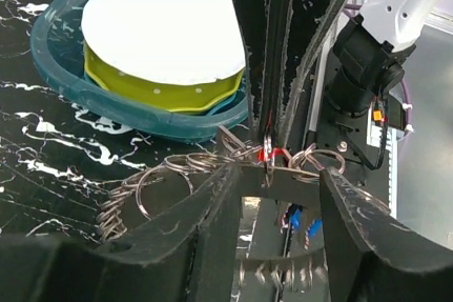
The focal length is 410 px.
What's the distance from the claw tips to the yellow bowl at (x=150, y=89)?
33.5 centimeters
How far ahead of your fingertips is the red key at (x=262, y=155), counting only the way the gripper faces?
0.6 centimeters
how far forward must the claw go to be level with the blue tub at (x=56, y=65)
22.1 centimeters
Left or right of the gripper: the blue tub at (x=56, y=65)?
left
